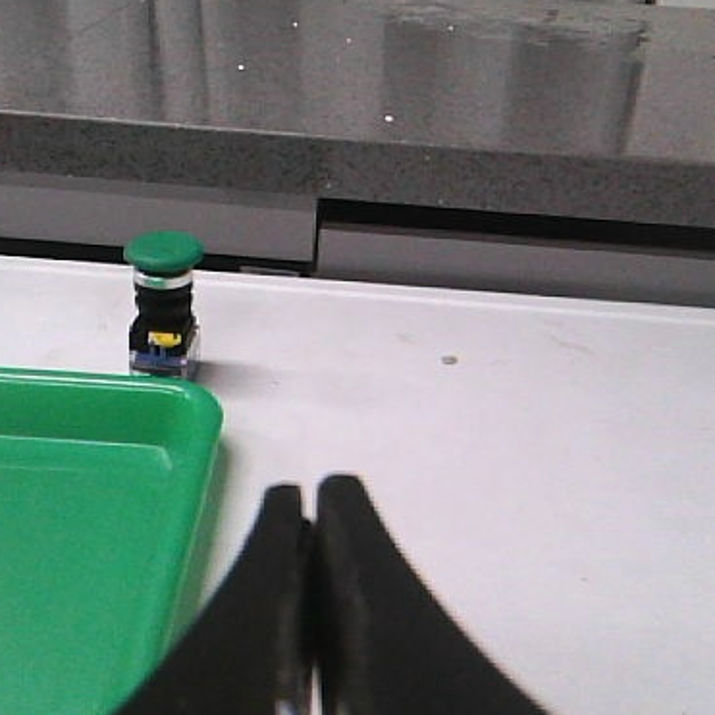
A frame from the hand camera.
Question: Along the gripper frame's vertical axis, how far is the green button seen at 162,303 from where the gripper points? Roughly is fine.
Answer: Go 93 mm down.

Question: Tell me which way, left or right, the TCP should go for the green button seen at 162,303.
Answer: Left.

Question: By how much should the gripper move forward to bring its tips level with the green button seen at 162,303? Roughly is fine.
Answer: Around 329 mm to go.

